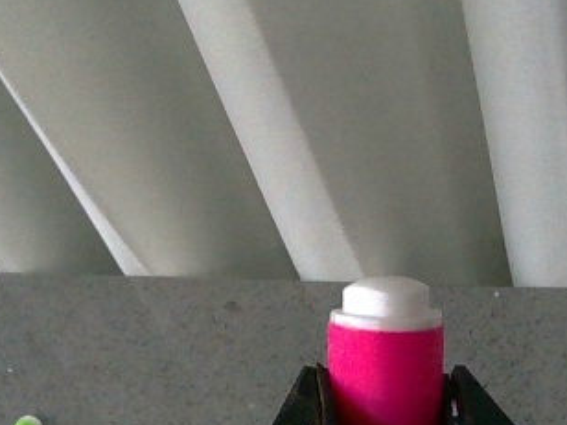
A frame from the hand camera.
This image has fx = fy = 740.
Operator: Please estimate how far the point at (177, 293) lies from the point at (562, 100).
(a) 31.0 centimetres
(b) 11.0 centimetres
(c) 18.4 centimetres
(d) 52.0 centimetres
Robot: a
Operator: what is distance of the point at (100, 356) to the camera
(a) 50.9 centimetres
(b) 35.6 centimetres
Robot: a
Operator: Work out how far the point at (562, 100) is from the camera's viewpoint.
(a) 53.9 centimetres
(b) 32.8 centimetres
Robot: b
Operator: what depth is the point at (19, 302) at
(a) 33.4 centimetres
(b) 104.6 centimetres
(c) 59.1 centimetres
Robot: c
Operator: Estimate how far from the lens the point at (411, 245) is.
(a) 29.1 centimetres
(b) 48.2 centimetres
(c) 17.6 centimetres
Robot: b
Operator: depth from camera for the point at (177, 293)
(a) 80.7 centimetres
(b) 53.5 centimetres
(c) 35.4 centimetres
Robot: b
Operator: How much distance separates the camera from the point at (462, 221)?
(a) 79.0 centimetres
(b) 48.0 centimetres
Robot: b
